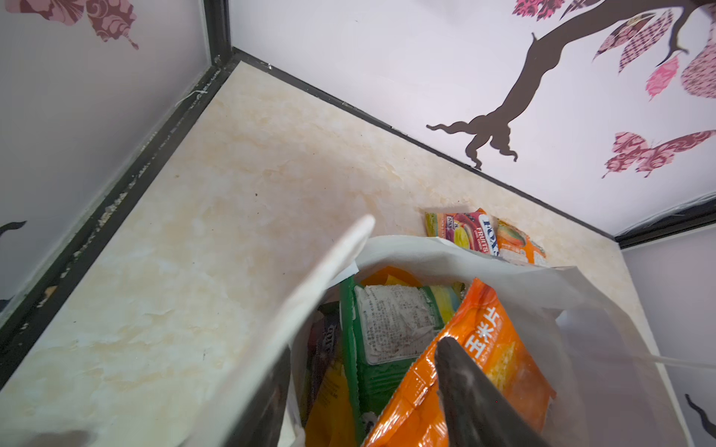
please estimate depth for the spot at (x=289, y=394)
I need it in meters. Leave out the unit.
0.121
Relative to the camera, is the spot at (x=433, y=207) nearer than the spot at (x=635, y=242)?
yes
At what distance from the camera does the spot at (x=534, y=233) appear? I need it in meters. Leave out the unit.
0.612
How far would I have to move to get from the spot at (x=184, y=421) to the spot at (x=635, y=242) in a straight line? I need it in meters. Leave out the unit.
1.128
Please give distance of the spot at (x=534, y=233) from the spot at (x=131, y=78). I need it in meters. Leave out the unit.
0.815
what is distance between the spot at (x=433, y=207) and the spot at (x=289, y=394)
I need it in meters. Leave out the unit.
0.451
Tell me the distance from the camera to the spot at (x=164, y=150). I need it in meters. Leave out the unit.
0.381
